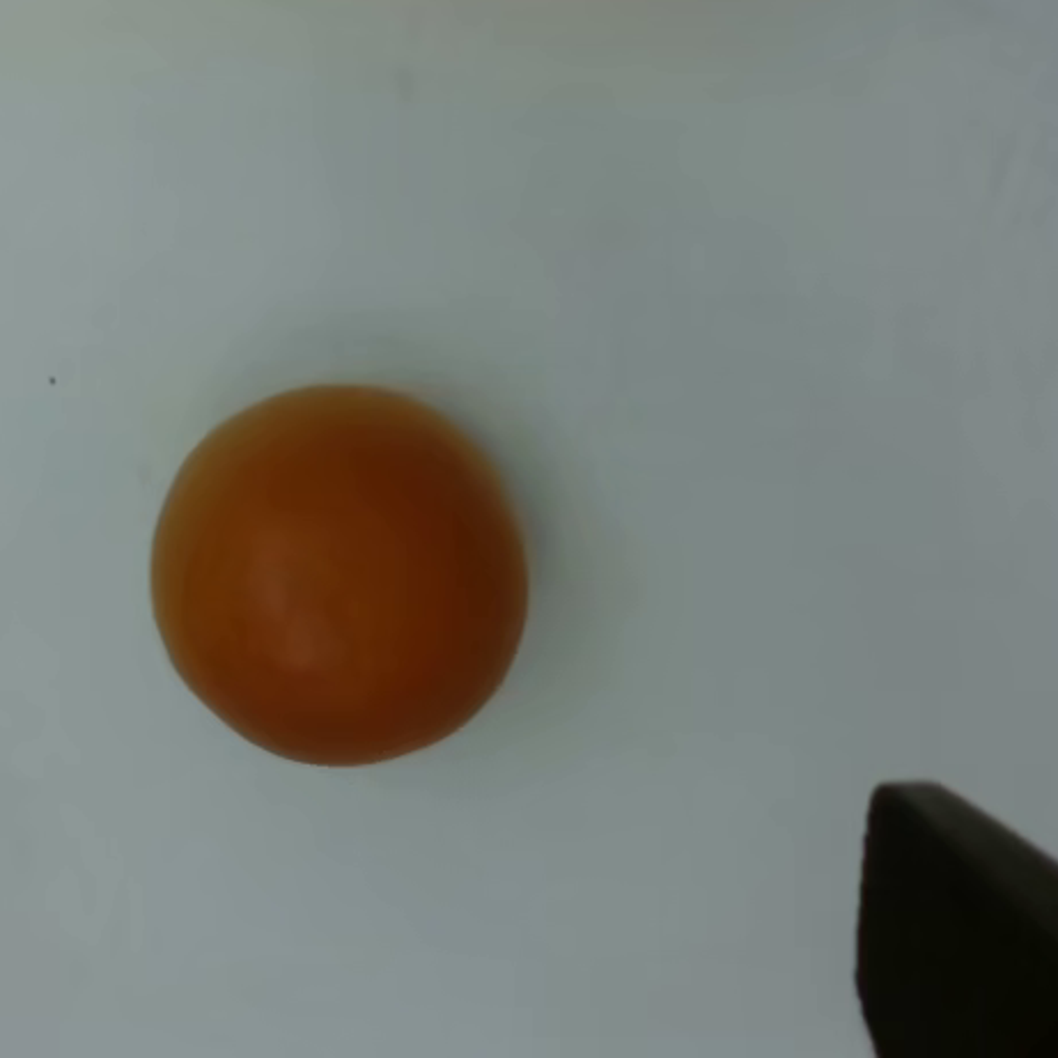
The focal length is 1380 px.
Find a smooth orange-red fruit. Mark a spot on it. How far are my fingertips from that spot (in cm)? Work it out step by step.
Where the fingertips would meet: pixel (405, 872), depth: about 12.0 cm
Smooth orange-red fruit: pixel (340, 572), depth: about 22.4 cm
Forward = object depth - fingertip depth = 22.4 - 12.0 = 10.4 cm
Right of the fingertips: about -0.6 cm
Down from the fingertips: about -2.2 cm
Total distance = sqrt(forward^2 + right^2 + down^2) = sqrt(10.4^2 + (-0.6)^2 + (-2.2)^2) = 10.6 cm
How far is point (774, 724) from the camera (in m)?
0.278
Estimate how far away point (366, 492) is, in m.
0.228
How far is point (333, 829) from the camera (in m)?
0.285
